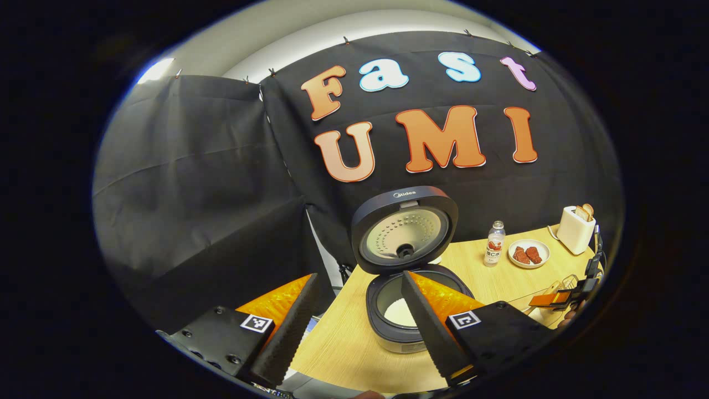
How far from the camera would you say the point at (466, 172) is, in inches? approximately 24.6 in
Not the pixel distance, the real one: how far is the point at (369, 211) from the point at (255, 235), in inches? approximately 25.5 in
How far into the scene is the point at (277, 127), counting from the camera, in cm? approximately 96.8 cm
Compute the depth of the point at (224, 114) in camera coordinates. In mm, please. approximately 645 mm
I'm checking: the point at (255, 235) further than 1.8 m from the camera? no
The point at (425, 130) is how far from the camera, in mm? approximately 641 mm
